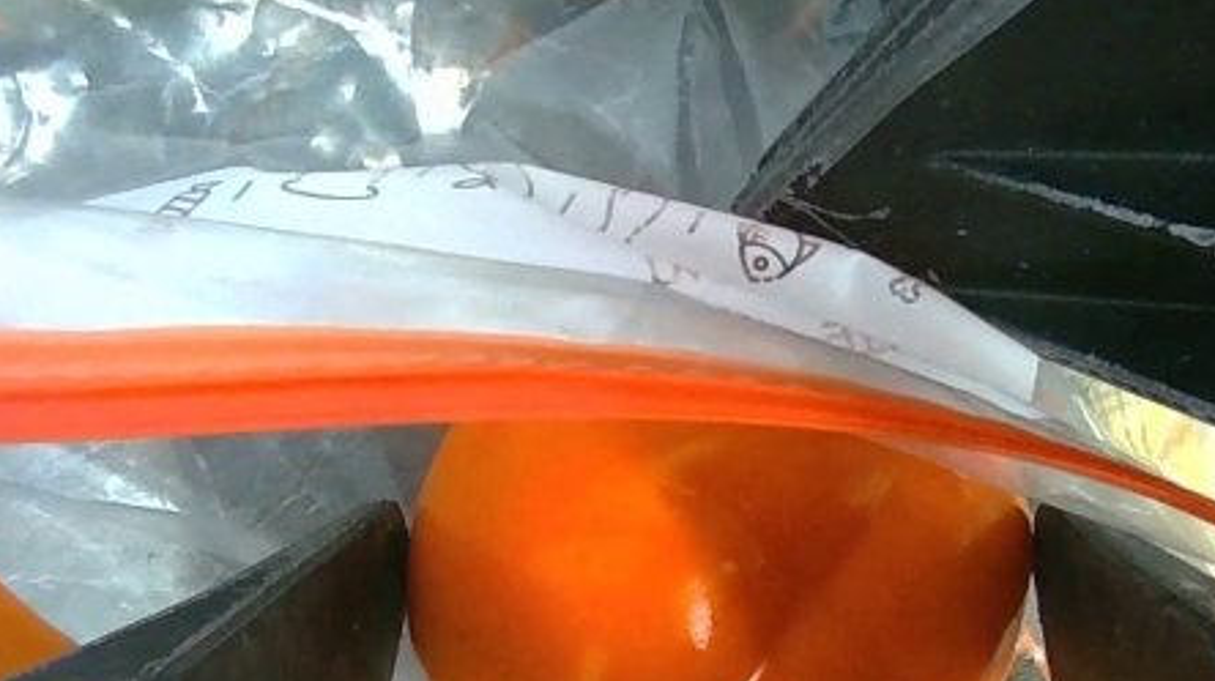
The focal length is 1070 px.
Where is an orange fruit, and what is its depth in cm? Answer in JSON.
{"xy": [707, 646], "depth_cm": 11.4}
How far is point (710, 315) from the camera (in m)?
0.115
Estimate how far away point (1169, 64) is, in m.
0.092
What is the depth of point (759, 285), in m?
0.121
